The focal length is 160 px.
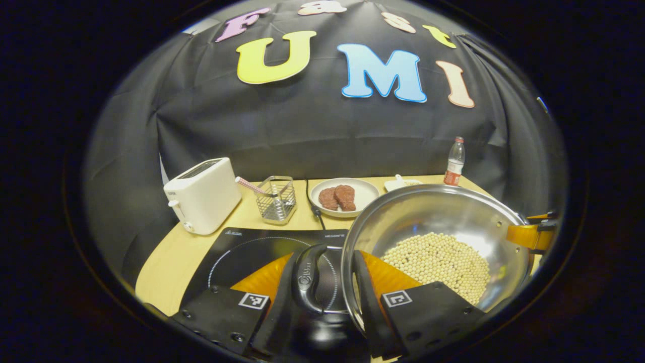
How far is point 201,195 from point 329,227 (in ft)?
1.149

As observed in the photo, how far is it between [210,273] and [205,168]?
343mm

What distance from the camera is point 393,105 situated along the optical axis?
541 mm

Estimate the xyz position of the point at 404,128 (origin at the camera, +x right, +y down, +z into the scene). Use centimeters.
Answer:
(35.1, -26.7, 57.9)

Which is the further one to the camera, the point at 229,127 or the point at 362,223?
the point at 229,127

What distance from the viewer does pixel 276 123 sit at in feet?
1.881

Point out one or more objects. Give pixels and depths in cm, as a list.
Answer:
- induction cooktop [241, 249]: 26.3 cm

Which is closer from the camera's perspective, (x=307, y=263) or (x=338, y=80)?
(x=307, y=263)

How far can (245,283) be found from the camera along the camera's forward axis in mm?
79

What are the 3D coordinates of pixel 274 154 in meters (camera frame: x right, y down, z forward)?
(-0.196, -0.138, 0.634)

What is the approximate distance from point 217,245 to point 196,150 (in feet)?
1.975

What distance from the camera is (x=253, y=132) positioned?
58.2 centimetres

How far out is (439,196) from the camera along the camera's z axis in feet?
0.711

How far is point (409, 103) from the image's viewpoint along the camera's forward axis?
52.8 centimetres

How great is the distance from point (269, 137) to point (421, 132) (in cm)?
64.8

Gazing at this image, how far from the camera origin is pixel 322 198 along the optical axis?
0.514 m

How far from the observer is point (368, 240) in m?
0.184

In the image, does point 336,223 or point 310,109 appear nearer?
point 336,223
